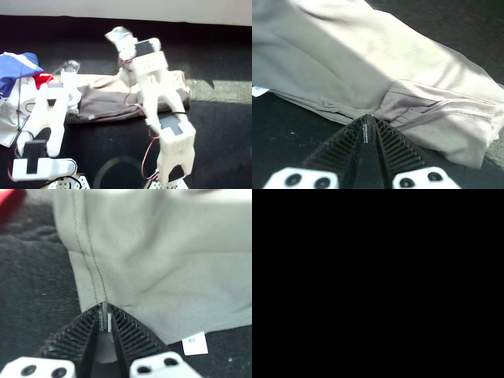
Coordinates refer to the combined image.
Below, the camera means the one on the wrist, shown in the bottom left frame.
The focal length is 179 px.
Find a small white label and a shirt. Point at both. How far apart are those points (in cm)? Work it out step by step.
Small white label: pixel (193, 342), depth ~ 16.3 cm
Shirt: pixel (157, 267), depth ~ 14.2 cm
Offset across the image ~ 7.5 cm
Depth offset = 16.3 - 14.2 = 2.1 cm
Total distance = sqrt(offset across the image**2 + depth offset**2) = sqrt(7.5**2 + 2.1**2) = 7.8 cm
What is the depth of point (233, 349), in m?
0.165
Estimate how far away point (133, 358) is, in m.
0.087
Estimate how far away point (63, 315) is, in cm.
15.5
